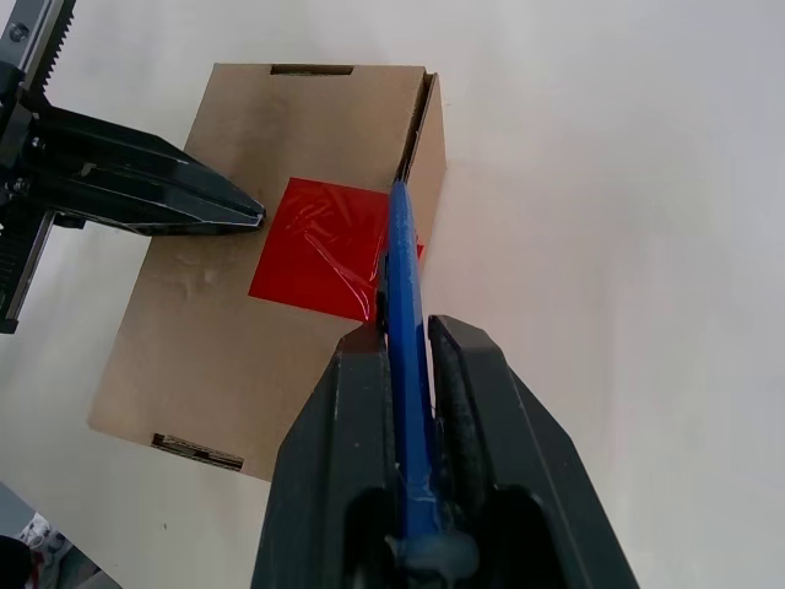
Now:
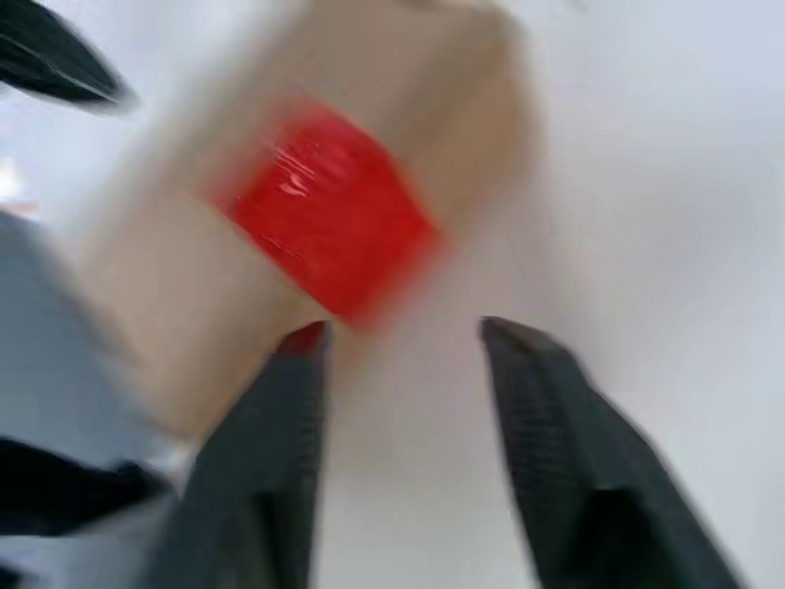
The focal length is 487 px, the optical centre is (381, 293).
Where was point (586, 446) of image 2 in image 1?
on the gripper
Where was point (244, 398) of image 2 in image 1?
on the gripper
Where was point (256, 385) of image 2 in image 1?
on the gripper
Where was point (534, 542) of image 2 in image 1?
on the gripper
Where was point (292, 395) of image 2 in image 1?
on the gripper
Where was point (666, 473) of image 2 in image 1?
on the gripper
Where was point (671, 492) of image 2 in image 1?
on the gripper
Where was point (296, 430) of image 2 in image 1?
on the gripper
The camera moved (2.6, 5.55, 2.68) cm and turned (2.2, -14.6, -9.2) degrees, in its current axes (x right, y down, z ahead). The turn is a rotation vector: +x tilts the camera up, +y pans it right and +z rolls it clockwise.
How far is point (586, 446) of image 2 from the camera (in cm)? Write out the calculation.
In image 1: it moves with the camera, so can't triangulate
Estimated depth ~ 6.1 cm
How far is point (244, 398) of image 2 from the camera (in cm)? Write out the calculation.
In image 1: it moves with the camera, so can't triangulate
Estimated depth ~ 6.8 cm
